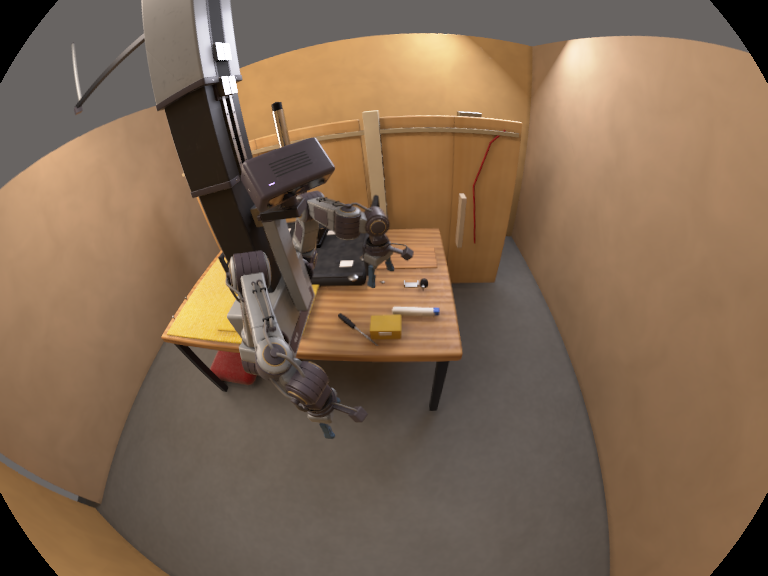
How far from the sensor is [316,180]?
1.655ft

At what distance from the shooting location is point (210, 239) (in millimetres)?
2880

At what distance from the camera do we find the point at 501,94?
1.809 m

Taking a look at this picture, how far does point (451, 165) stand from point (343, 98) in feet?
4.235

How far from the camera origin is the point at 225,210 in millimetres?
521

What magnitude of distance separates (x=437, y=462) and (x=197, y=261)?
3.237 m

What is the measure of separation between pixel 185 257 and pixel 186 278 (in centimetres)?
24.6

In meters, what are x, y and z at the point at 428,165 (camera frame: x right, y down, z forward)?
(0.304, -0.838, 1.643)

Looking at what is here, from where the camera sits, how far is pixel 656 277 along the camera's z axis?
0.793 m

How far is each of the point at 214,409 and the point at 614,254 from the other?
115.19 inches

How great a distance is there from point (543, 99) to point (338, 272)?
2276mm

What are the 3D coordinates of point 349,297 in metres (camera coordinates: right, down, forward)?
(-0.173, 0.047, 1.303)

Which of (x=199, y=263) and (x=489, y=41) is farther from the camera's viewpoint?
(x=199, y=263)

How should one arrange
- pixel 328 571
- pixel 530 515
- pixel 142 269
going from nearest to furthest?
pixel 328 571 < pixel 530 515 < pixel 142 269

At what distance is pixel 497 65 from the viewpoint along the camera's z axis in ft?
5.296

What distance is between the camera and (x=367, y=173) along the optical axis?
250.7 centimetres

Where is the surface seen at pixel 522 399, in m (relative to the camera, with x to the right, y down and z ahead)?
(0.929, 0.748, 1.480)

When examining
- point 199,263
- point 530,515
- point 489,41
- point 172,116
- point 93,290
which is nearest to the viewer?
point 172,116

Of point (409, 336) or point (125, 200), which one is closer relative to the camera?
point (409, 336)

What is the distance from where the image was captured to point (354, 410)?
1.428 ft

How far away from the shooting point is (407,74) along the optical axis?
179.0 cm

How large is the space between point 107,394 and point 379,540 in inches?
95.95

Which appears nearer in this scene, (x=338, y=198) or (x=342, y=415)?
(x=342, y=415)
